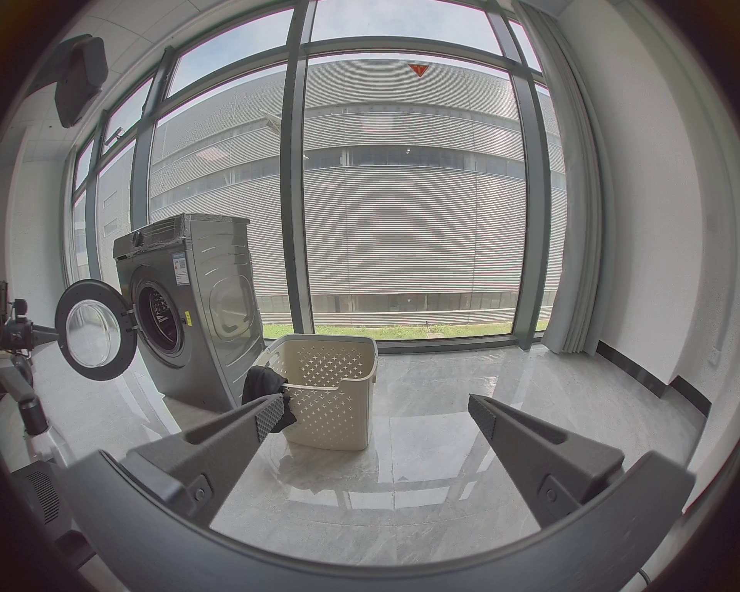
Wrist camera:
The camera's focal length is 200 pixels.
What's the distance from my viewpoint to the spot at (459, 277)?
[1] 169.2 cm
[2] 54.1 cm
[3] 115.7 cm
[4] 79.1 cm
3
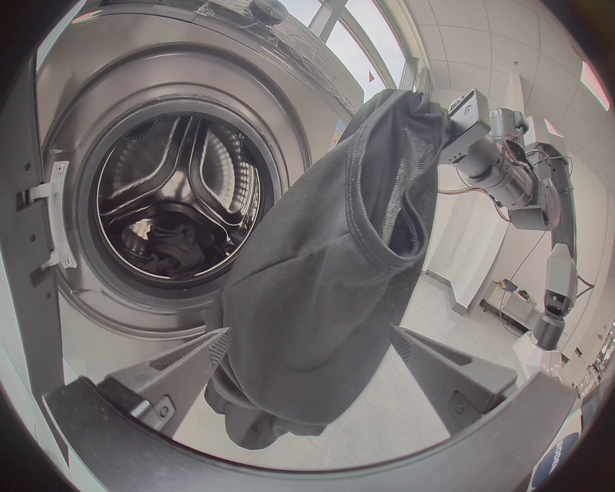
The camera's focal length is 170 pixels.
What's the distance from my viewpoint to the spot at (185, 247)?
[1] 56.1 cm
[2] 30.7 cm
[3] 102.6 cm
2
